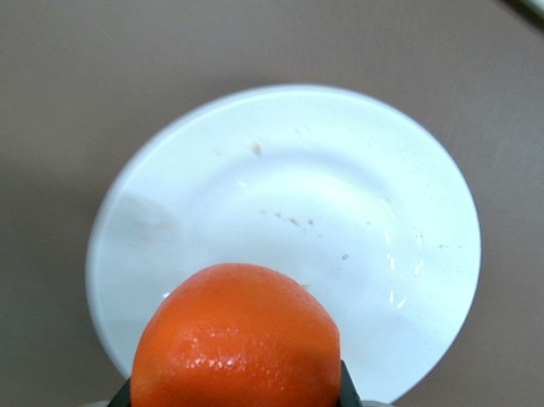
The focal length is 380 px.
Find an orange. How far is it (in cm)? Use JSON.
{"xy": [235, 372], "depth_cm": 11.7}
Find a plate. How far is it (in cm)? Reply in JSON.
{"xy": [315, 183], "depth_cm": 21.6}
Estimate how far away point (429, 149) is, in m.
0.202
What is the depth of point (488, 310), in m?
0.283
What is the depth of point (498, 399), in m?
0.315
